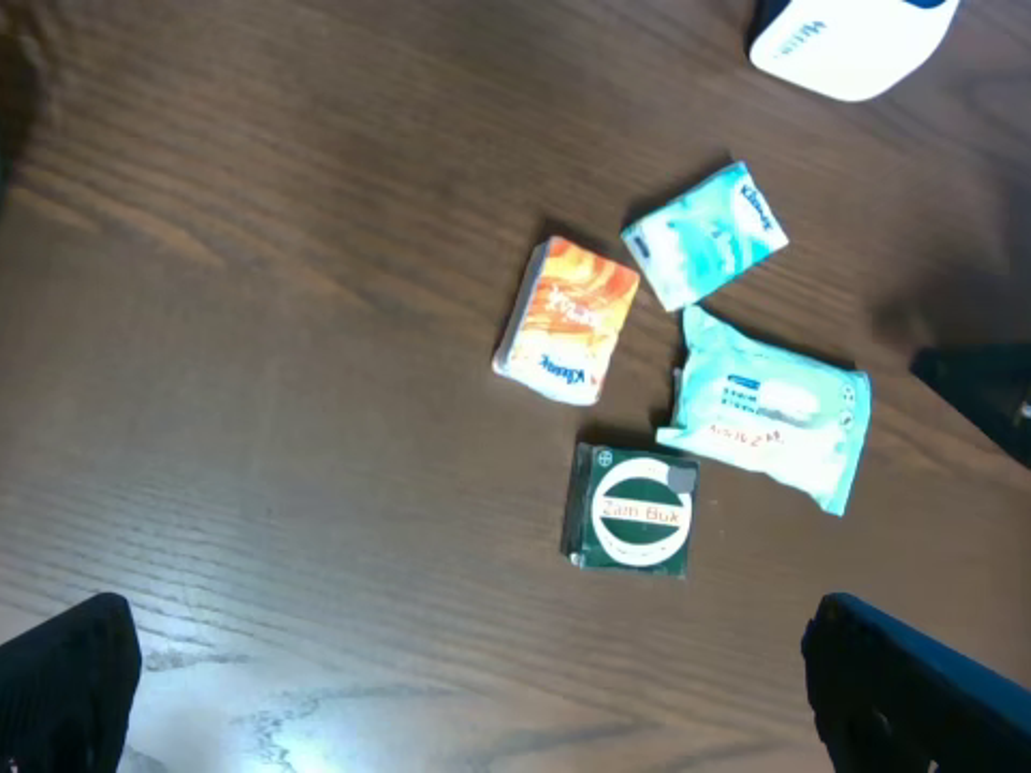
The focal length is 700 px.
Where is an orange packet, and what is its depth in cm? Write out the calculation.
Location: (576, 293)
Edges: (540, 392), (593, 253)
Size in the image = sqrt((593 - 540)**2 + (392 - 253)**2) = 149 px
True size ~ 7.5 cm
Distance from the camera = focal length * true size / size in the image = 700 * 7.5 / 149 = 35.2 cm
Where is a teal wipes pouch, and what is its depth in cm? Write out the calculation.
Location: (772, 409)
Edges: (681, 377), (861, 449)
Size in the image = sqrt((861 - 681)**2 + (449 - 377)**2) = 194 px
True size ~ 10.9 cm
Distance from the camera = focal length * true size / size in the image = 700 * 10.9 / 194 = 39.3 cm
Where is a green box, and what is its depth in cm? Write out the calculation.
Location: (634, 486)
Edges: (567, 503), (693, 519)
Size in the image = sqrt((693 - 567)**2 + (519 - 503)**2) = 127 px
True size ~ 6.6 cm
Distance from the camera = focal length * true size / size in the image = 700 * 6.6 / 127 = 36.4 cm
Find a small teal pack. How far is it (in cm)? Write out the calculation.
Location: (709, 235)
Edges: (644, 275), (765, 201)
Size in the image = sqrt((765 - 644)**2 + (275 - 201)**2) = 142 px
True size ~ 7.7 cm
Distance from the camera = focal length * true size / size in the image = 700 * 7.7 / 142 = 38.0 cm
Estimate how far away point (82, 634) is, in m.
0.086
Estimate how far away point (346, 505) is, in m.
0.352
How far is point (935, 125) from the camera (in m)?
0.439
